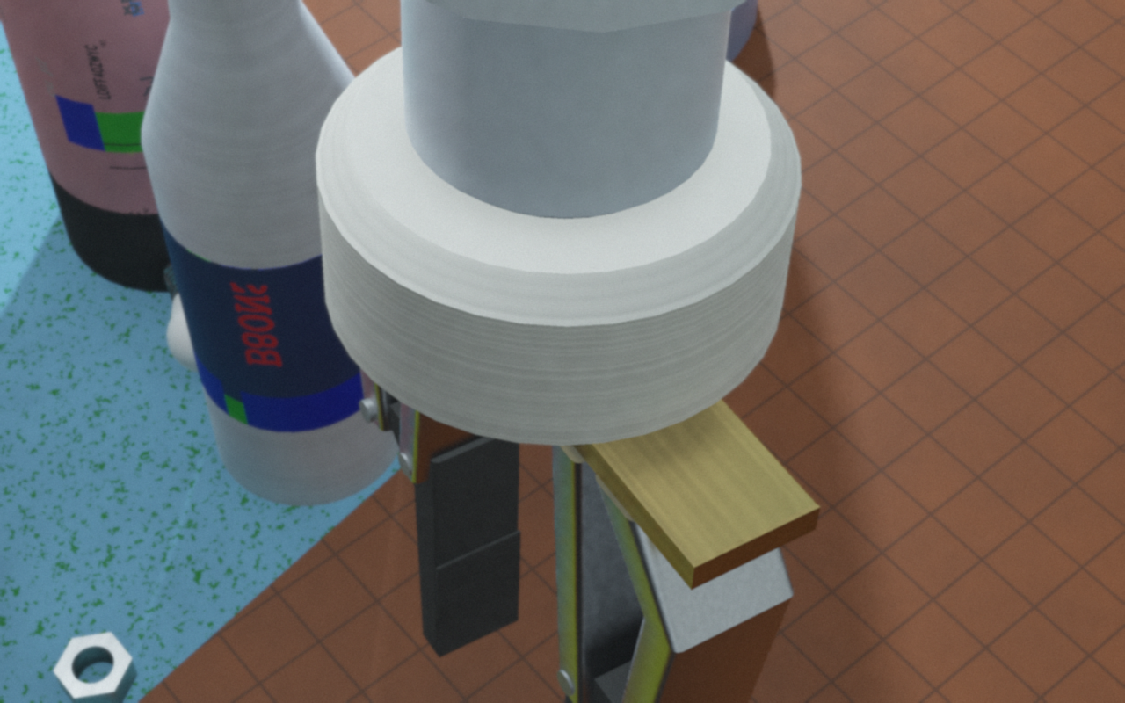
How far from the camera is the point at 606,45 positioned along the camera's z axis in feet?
0.794

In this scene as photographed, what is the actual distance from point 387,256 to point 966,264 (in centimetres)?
43.3

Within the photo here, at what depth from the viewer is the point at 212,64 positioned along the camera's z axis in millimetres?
476

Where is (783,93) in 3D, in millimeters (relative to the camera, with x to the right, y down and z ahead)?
(80, -94, 715)

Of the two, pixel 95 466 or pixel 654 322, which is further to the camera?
pixel 95 466

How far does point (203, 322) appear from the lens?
0.546 meters

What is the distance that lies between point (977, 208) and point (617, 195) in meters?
0.444

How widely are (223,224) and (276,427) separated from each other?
0.294ft

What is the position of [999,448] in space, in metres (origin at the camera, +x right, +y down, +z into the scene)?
(0.138, 0.031, 0.621)

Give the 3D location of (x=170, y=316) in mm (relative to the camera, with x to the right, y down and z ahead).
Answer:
(-130, -12, 653)

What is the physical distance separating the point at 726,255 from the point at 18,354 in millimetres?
428

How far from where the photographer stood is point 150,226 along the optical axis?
24.89 inches

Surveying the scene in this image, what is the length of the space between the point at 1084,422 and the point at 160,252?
0.303m

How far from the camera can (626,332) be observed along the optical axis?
10.26 inches

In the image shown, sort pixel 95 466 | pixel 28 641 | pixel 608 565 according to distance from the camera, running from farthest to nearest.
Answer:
1. pixel 95 466
2. pixel 28 641
3. pixel 608 565

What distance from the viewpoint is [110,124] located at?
595mm

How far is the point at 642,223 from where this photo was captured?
0.266 metres

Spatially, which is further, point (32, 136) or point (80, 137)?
point (32, 136)

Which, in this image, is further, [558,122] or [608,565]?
[608,565]

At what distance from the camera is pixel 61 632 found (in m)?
0.581

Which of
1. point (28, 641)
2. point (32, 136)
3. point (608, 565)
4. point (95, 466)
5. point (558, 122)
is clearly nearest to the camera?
point (558, 122)

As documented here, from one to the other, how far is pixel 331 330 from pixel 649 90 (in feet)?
1.003

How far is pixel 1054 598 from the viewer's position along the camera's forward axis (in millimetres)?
588
